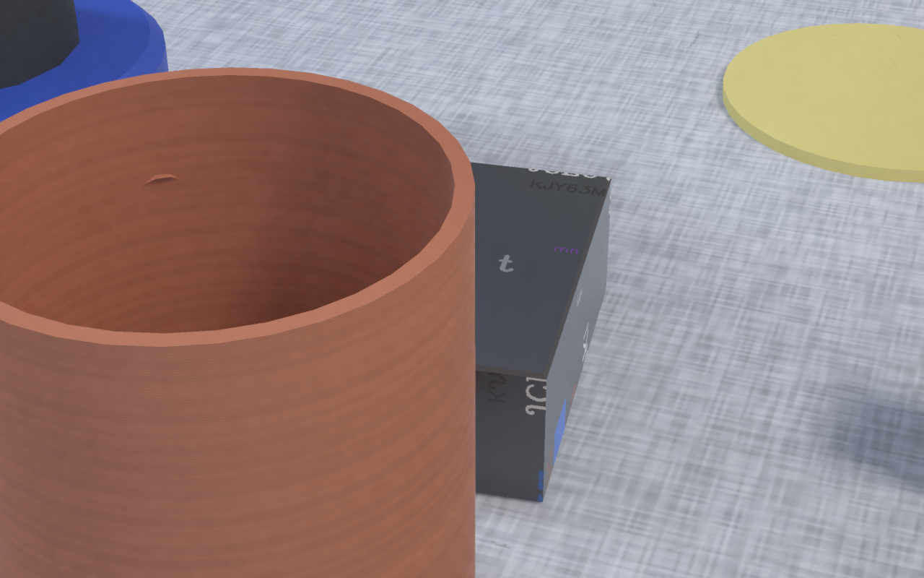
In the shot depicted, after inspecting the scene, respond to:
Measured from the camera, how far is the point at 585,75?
0.53 m

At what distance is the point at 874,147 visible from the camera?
0.48 metres

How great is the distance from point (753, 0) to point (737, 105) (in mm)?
92

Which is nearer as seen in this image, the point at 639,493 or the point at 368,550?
the point at 368,550

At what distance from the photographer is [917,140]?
48.2 centimetres

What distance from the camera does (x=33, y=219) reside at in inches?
10.59

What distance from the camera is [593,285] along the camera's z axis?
1.287 ft

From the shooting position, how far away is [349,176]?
0.28m

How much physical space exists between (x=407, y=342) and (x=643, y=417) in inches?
6.37

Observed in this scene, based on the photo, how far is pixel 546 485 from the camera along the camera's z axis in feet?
1.17

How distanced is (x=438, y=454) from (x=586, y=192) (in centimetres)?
16.3

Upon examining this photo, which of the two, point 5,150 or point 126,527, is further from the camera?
point 5,150

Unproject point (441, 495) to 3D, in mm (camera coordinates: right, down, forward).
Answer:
(-3, 32, 249)

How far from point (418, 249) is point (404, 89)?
10.01 inches

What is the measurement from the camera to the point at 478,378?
33.8cm

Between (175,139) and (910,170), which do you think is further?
(910,170)

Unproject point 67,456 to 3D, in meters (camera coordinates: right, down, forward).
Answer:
(-0.054, 0.023, 0.222)

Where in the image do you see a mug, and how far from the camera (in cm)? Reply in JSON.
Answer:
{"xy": [248, 408], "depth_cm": 21.6}
